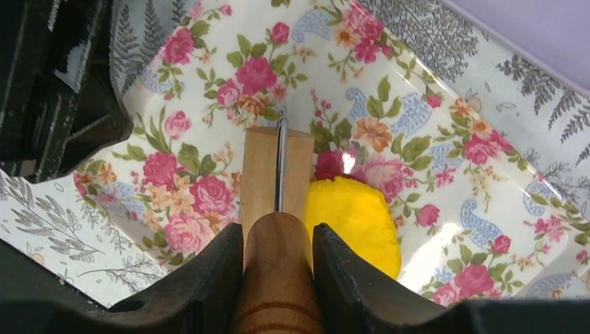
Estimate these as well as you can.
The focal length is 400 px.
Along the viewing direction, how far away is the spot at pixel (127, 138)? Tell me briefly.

The camera is separated from the spot at pixel (127, 138) by 26.0 centimeters.

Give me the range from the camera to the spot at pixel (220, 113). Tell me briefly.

In camera coordinates, the spot at pixel (220, 113) has a depth of 26.8 centimeters.

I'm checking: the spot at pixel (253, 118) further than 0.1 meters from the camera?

yes

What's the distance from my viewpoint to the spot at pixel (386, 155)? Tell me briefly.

The estimated depth of the spot at pixel (386, 155) from the camera is 26.6 centimeters.

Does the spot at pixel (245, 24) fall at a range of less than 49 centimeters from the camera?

yes

